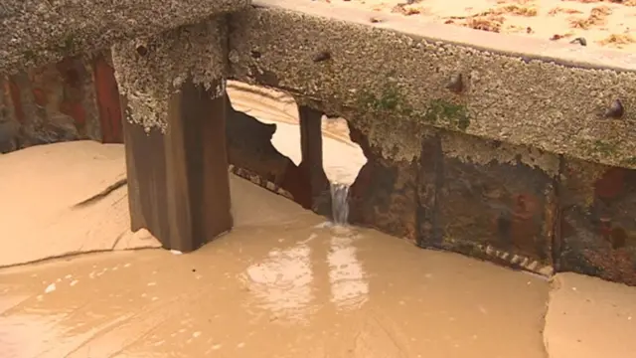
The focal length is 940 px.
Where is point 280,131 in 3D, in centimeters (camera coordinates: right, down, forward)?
(-21, -26, 524)

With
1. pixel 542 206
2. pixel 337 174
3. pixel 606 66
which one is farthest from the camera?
pixel 337 174

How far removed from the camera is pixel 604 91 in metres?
2.99

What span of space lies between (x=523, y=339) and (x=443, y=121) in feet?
2.68

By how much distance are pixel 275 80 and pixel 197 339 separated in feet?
3.43

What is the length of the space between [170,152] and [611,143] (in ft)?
5.43

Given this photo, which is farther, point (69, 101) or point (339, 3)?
point (69, 101)

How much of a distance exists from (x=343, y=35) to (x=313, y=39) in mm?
141

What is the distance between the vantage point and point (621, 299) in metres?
3.37

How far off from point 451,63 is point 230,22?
939 millimetres

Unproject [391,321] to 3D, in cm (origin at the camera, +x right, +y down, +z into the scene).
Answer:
(27, 52, 344)

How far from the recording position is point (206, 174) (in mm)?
3818

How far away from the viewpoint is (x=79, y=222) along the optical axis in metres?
4.08

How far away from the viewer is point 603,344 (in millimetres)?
3172

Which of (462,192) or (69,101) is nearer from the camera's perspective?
(462,192)

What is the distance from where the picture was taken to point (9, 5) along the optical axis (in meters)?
2.57

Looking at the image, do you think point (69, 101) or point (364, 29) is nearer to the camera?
point (364, 29)

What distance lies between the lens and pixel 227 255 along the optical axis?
3895 millimetres

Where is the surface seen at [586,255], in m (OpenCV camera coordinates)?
(0.99, 0.28, 3.49)

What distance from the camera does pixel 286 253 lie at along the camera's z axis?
3.93 metres

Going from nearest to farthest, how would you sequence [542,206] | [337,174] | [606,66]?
[606,66] < [542,206] < [337,174]

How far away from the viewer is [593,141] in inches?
121

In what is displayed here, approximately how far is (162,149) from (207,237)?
46 cm
